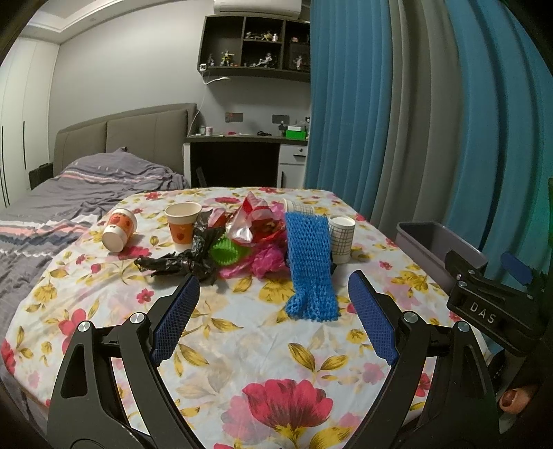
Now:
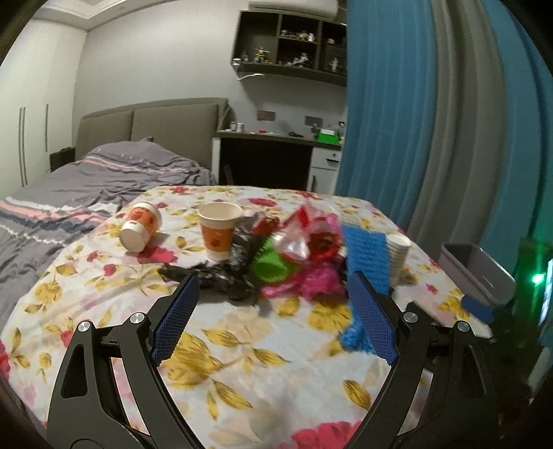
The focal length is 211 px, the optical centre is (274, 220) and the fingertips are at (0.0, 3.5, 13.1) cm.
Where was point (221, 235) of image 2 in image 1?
[184, 229]
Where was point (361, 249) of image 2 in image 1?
[300, 231]
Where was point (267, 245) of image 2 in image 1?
[222, 234]
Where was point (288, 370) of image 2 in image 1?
[240, 334]
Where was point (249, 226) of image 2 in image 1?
[205, 219]
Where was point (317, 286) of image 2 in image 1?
[264, 265]
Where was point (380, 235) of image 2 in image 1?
[322, 218]
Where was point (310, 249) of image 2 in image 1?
[253, 233]
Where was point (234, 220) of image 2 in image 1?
[193, 215]
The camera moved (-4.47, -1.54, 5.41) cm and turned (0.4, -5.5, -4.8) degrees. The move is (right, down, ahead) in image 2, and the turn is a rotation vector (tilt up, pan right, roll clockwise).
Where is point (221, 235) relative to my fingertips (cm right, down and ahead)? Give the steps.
Same point in image 1: (184, 229)
Lens distortion: too large to triangulate
Depth ≈ 30.4 cm
Right of the camera ≈ -7.8 cm
Down from the camera ≈ 2.1 cm
From the fingertips = (right, down, depth) - fingertips = (-7.8, 2.1, 30.4) - (0.0, 3.5, 13.1) = (-7.8, -1.4, 17.3) cm
Is that point where the fingertips would close? no
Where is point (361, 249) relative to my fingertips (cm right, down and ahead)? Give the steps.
Same point in image 1: (300, 231)
Lens distortion: too large to triangulate
Depth ≈ 26.6 cm
Right of the camera ≈ 11.7 cm
Down from the camera ≈ 3.9 cm
From the fingertips = (right, down, depth) - fingertips = (11.7, 3.9, 26.6) - (0.0, 3.5, 13.1) = (11.7, 0.4, 13.5) cm
Is that point where the fingertips would close? no
